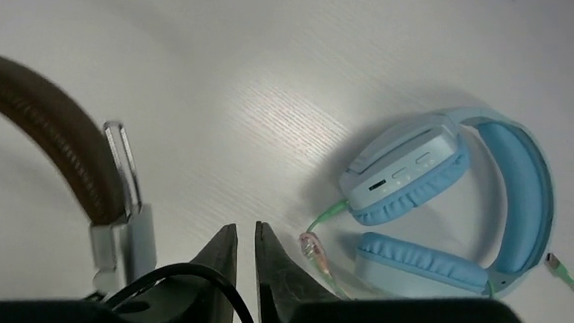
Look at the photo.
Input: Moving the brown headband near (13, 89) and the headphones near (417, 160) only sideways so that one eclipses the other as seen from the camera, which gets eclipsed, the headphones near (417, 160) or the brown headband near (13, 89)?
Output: the headphones
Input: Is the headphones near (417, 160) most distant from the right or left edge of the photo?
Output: left
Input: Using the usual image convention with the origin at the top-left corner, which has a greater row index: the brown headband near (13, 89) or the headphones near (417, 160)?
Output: the headphones
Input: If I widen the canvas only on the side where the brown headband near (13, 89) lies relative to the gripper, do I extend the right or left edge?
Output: left
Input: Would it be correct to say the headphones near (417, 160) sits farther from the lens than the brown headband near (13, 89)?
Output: yes
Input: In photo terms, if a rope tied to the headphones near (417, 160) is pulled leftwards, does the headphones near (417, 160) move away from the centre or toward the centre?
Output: toward the centre
